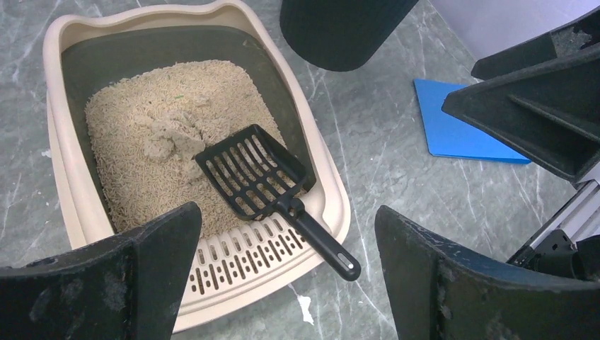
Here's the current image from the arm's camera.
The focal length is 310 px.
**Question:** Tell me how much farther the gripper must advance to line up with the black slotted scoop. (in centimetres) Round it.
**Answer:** 17

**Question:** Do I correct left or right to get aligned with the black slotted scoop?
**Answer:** left

